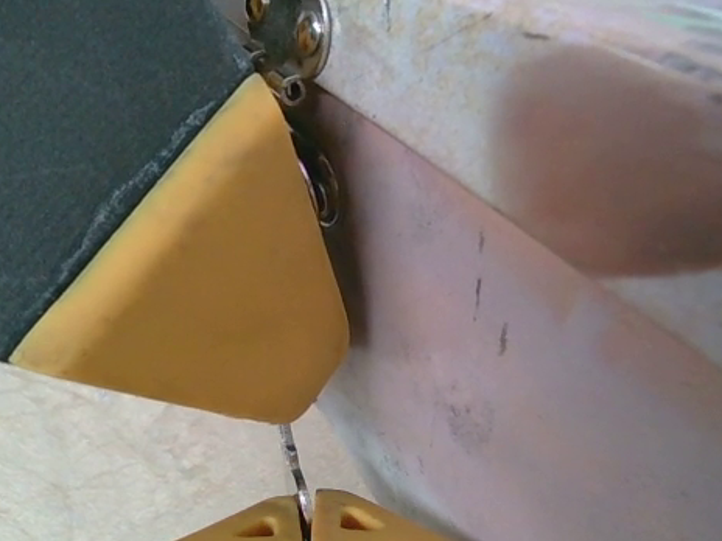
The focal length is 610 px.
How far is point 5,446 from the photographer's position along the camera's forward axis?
0.680ft

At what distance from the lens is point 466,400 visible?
6.8cm

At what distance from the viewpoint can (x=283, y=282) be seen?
6.9cm

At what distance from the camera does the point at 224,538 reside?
2.92 inches

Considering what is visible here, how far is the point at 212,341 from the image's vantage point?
65 mm

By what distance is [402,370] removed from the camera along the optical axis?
78 millimetres

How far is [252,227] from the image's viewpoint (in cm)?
6.3

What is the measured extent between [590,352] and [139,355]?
0.041 m

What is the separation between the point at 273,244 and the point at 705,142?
4.1 centimetres

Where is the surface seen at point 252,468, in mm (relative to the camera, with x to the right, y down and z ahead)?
(-34, 62, 187)

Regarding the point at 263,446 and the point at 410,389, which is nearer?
the point at 410,389

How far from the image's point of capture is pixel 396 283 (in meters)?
0.076

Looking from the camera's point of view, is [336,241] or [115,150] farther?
[336,241]

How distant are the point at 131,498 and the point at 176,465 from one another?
1.7cm

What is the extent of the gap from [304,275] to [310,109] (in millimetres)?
23

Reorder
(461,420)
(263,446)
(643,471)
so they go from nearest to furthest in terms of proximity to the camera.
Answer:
(643,471) < (461,420) < (263,446)

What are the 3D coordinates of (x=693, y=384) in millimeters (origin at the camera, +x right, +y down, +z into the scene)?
(23, 8, 44)
